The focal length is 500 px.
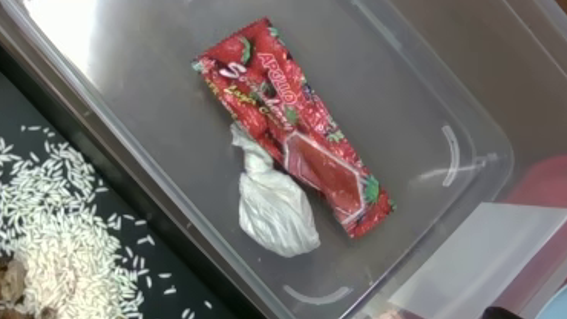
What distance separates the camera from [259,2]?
1.007 feet

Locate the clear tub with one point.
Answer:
[512, 80]

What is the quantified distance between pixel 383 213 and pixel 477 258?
0.054 meters

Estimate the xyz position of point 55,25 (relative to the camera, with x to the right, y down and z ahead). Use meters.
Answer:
(-0.130, -0.077, 0.273)

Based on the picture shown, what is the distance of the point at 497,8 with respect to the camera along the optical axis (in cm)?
25.7

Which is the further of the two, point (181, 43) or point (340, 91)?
point (340, 91)

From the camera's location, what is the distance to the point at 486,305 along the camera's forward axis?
220mm

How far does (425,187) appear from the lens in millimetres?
319

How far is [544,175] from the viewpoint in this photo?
285mm

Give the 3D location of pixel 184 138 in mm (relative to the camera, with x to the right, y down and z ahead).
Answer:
(-57, -12, 283)

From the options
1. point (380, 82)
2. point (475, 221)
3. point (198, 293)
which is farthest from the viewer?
point (380, 82)

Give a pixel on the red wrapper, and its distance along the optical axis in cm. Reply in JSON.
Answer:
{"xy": [296, 134], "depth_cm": 27.8}

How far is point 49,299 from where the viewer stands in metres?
0.249

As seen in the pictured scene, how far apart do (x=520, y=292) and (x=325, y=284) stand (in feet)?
0.353

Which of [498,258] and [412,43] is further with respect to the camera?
[412,43]

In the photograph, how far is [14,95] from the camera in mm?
261

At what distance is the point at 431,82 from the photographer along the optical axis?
0.328 meters

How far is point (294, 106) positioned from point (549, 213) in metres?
0.136

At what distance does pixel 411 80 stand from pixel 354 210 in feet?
0.321
